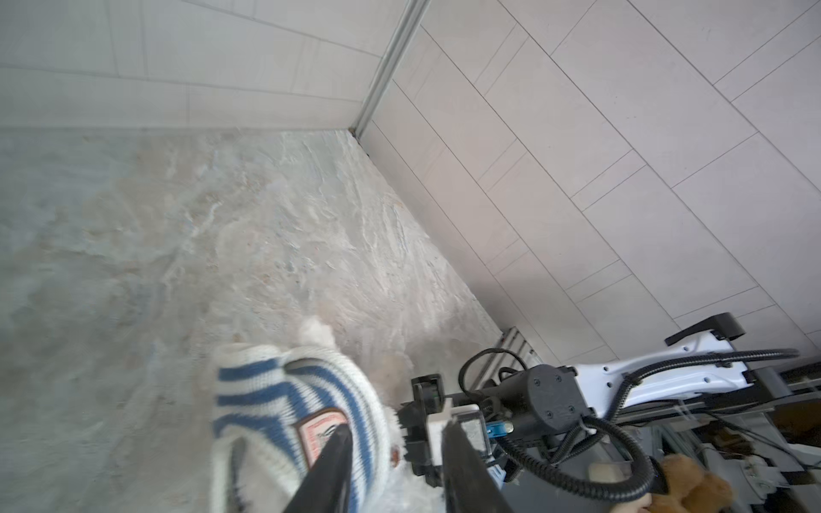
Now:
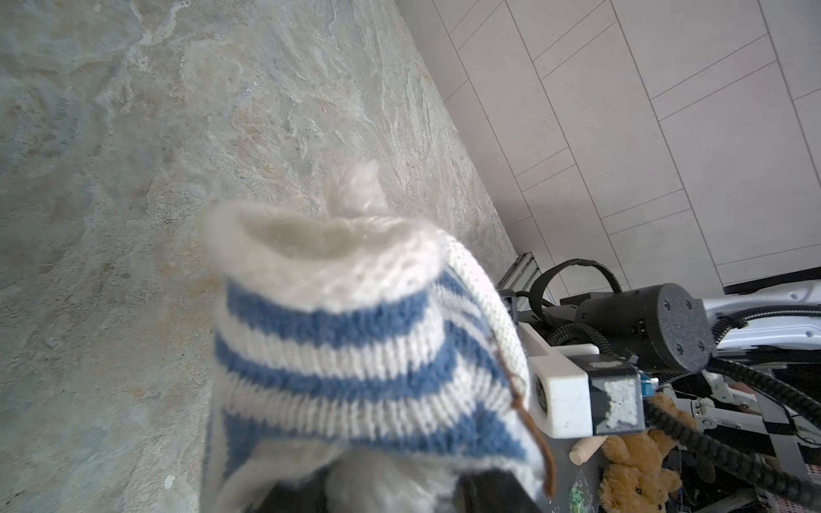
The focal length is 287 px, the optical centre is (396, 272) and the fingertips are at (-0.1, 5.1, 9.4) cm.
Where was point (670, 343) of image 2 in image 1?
[540, 410]
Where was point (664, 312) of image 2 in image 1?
[533, 388]
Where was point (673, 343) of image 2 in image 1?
[543, 411]
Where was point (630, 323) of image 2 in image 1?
[518, 398]
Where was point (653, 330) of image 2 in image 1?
[528, 402]
